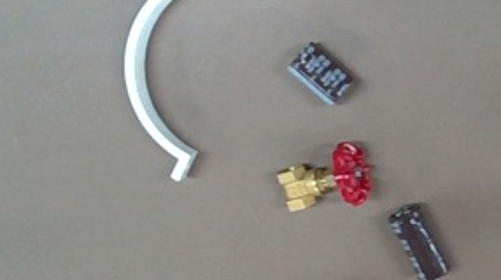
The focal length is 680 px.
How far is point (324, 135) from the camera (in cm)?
57.3
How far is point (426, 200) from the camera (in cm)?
57.8
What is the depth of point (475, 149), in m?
0.566
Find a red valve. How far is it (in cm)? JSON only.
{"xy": [351, 168], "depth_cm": 54.0}
